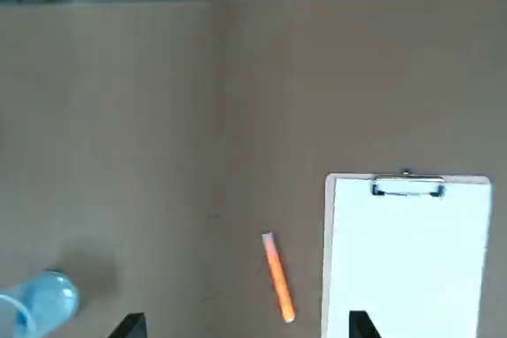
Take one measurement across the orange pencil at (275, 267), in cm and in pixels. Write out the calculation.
Actual size ≈ 13.4 cm
Endpoints: (266, 233), (290, 321)
Size in the image = √((290 − 266)² + (321 − 233)²) = 91 px
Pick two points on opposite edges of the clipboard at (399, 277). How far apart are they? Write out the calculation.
Actual size ≈ 22.1 cm
Endpoints: (323, 275), (481, 280)
Size in the image = √((481 − 323)² + (280 − 275)²) = 158 px
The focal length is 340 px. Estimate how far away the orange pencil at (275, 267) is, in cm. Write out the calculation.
Distance = focal length × actual size ÷ size in the image = 340 × 13.4 ÷ 91 = 50.1 cm
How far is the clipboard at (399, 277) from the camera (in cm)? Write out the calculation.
Distance = focal length × actual size ÷ size in the image = 340 × 22.1 ÷ 158 = 47.6 cm
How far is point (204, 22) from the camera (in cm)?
47.2
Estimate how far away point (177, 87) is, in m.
0.483
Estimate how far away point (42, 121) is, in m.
0.500
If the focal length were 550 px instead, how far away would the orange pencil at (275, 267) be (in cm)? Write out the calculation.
Distance = focal length × actual size ÷ size in the image = 550 × 13.4 ÷ 91 = 81.0 cm
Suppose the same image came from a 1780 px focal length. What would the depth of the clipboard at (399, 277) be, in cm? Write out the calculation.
Distance = focal length × actual size ÷ size in the image = 1780 × 22.1 ÷ 158 = 249.0 cm
